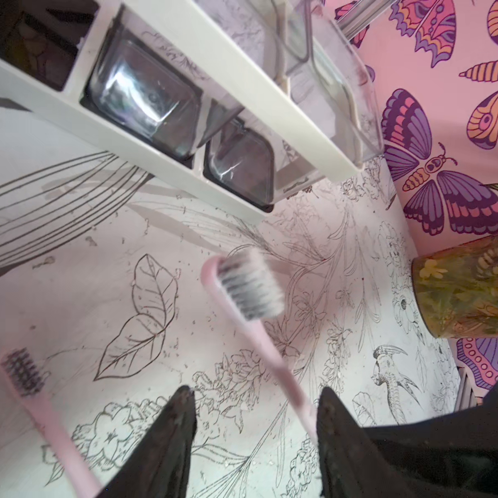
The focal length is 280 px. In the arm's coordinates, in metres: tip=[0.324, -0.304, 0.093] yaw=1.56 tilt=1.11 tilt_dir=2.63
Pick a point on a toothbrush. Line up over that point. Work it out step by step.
Toothbrush: at (18, 365)
Where the gripper would land: (154, 395)
Gap right in the picture ≈ -0.060 m
Gap up in the picture ≈ 0.011 m
Picture right, in the arm's axes = (cos(yaw), sin(yaw)) = (cos(1.56), sin(1.56)) = (0.011, 1.000)
Picture up, in the arm's axes = (-sin(yaw), cos(yaw)) = (-1.000, 0.011)
Move = gap right * picture right + gap up * picture up = -0.060 * (0.011, 1.000) + 0.011 * (-1.000, 0.011) = (-0.012, -0.060) m
New position = tip + move = (0.324, -0.304) + (-0.012, -0.060) = (0.312, -0.364) m
Distance to move = sqrt((-0.012)^2 + (-0.060)^2) = 0.061 m
Lined up before the move (within 0.02 m)? 0.061 >= 0.02, so no
